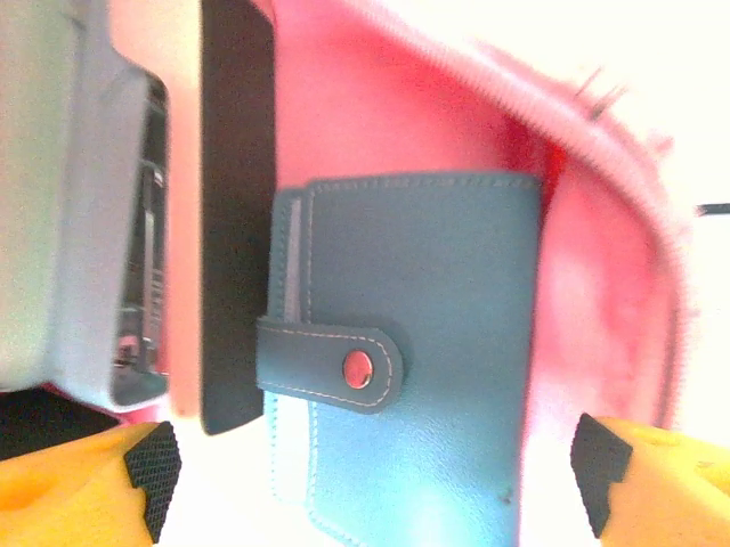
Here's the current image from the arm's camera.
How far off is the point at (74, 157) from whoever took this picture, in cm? Roughly 14.1 cm.
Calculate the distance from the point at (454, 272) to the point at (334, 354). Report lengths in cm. Roughly 3.8 cm.
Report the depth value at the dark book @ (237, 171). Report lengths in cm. Roughly 13.9 cm.
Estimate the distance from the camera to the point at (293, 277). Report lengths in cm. Roughly 13.4 cm.
